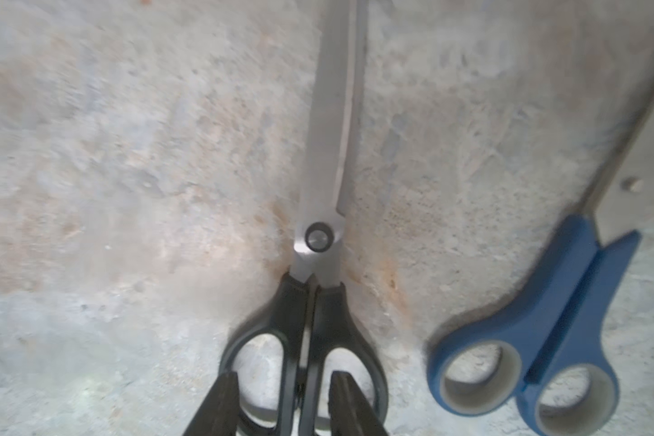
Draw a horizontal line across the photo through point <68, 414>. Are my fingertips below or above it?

The fingertips appear above point <68, 414> in the photo.

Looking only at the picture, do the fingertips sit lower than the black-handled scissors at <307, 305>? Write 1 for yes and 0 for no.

1.

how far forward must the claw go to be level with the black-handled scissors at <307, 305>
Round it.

Something like 2 cm.

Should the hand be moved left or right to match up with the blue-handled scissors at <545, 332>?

Looks like right.

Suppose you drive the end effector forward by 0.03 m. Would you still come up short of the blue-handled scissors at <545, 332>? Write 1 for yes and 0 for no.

0

